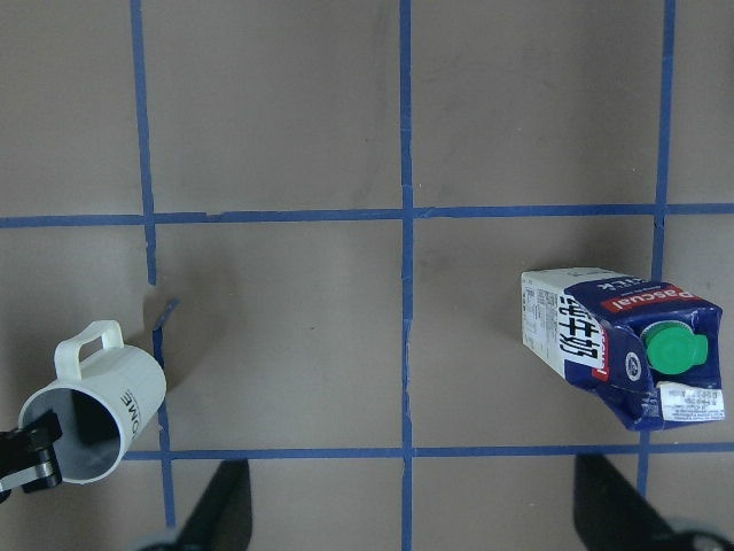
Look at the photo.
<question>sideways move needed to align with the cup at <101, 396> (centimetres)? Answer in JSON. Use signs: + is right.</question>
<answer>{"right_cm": -22.1}</answer>
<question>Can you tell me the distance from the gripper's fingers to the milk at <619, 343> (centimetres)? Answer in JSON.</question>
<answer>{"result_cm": 24.0}</answer>
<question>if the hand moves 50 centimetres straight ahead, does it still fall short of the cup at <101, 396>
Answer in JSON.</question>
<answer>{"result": false}</answer>
